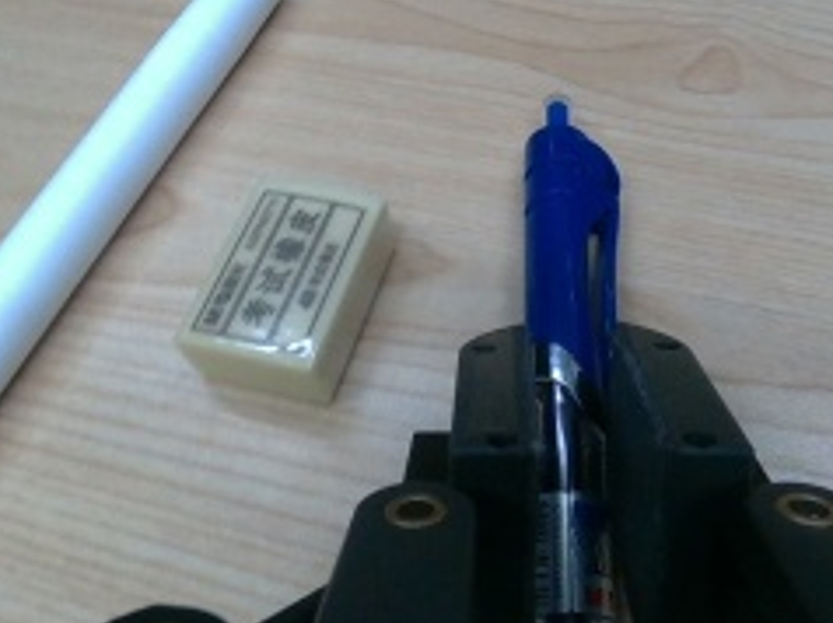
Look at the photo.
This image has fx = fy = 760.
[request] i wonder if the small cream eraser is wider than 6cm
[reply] no
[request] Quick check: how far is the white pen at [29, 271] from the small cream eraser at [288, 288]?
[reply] 4.3cm
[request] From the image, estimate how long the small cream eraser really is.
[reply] 3.4cm
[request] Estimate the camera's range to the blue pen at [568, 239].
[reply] 10.5cm
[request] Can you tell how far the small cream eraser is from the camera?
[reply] 11.3cm
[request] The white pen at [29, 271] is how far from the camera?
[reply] 11.9cm
